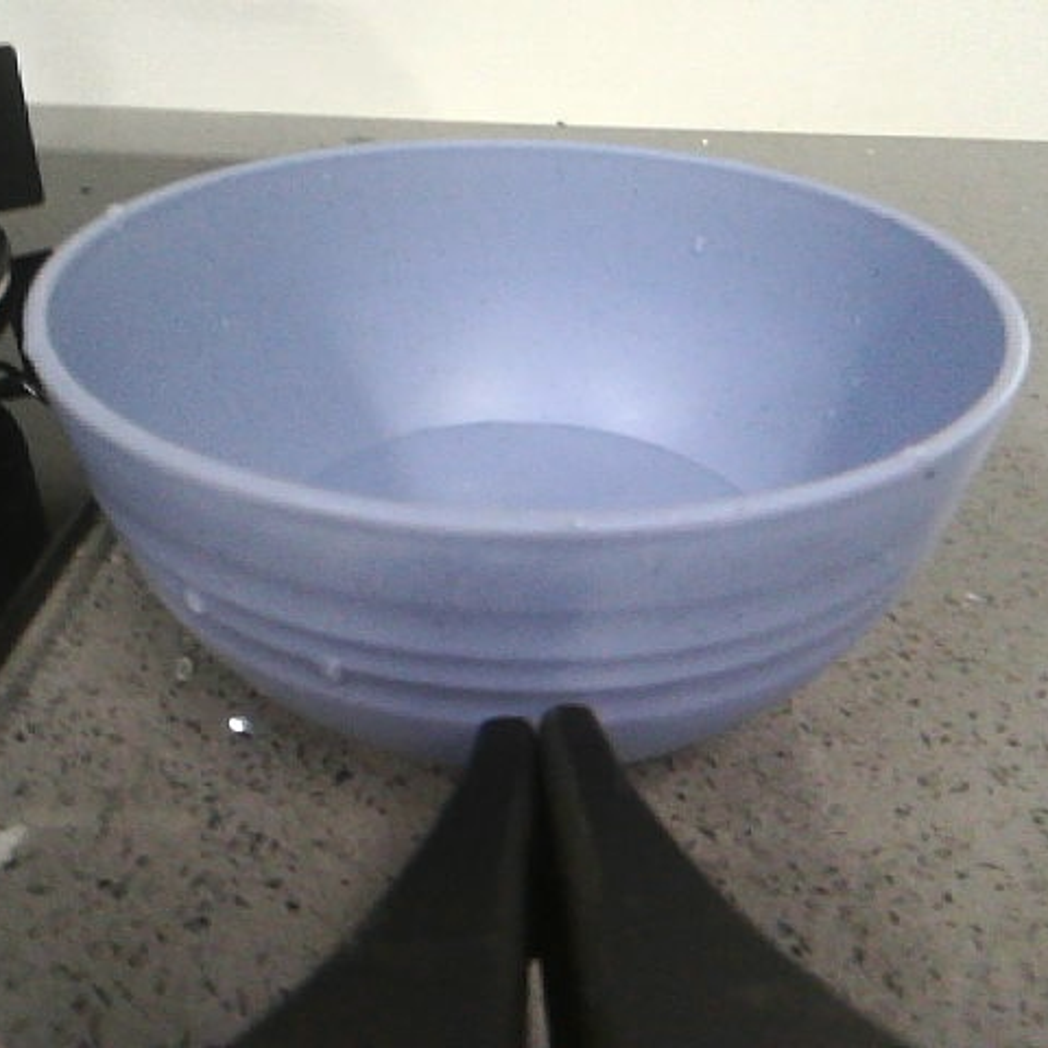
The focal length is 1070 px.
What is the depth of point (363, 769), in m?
0.178
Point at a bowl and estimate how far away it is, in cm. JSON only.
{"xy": [468, 431], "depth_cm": 25.0}
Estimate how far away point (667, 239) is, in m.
0.236
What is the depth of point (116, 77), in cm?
53.2
